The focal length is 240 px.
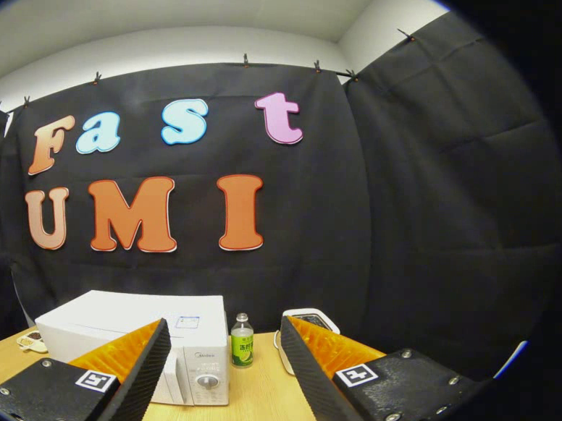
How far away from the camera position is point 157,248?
0.717 m

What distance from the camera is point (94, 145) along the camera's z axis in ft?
2.238

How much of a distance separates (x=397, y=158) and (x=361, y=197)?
0.803 ft

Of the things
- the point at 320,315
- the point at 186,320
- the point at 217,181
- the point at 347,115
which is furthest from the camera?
the point at 347,115

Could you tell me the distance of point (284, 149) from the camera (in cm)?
87.6

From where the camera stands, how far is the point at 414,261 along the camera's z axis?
74.5cm

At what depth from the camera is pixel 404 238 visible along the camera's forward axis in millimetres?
800

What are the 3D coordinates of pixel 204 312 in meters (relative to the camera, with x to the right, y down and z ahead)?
(-0.160, 0.263, 0.453)

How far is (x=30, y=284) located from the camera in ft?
1.770

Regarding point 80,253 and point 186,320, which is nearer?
point 186,320

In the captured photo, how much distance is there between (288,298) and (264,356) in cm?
28.5

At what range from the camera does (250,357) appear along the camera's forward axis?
1.672 feet

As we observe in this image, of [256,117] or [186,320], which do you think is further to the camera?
[256,117]

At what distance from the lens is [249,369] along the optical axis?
49.5 centimetres

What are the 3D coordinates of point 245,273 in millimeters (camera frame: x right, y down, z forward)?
(-118, 256, 790)

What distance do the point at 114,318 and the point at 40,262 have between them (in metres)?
0.737

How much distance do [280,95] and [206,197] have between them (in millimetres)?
605
